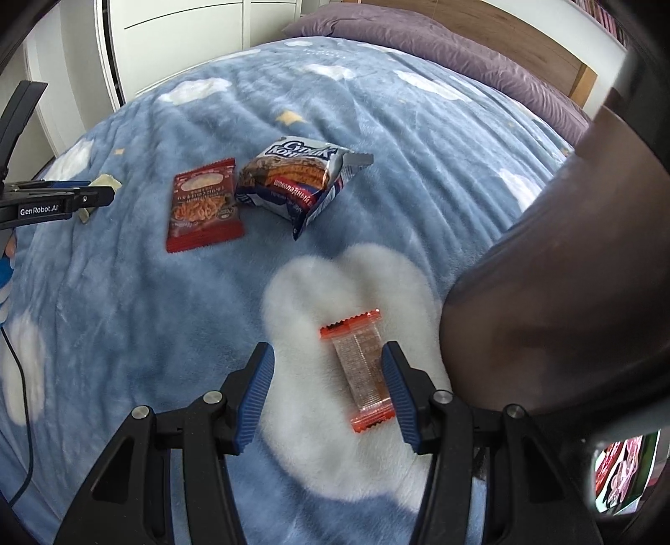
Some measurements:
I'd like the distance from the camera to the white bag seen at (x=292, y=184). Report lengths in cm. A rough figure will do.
About 14 cm.

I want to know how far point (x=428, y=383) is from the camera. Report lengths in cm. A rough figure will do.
About 8 cm.

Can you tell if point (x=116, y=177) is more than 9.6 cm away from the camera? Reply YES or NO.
YES.

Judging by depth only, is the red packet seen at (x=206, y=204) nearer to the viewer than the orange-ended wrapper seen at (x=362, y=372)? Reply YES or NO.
NO.

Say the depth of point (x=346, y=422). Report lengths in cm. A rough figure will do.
About 11 cm.

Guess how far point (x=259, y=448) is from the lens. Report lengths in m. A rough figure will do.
About 0.11 m.

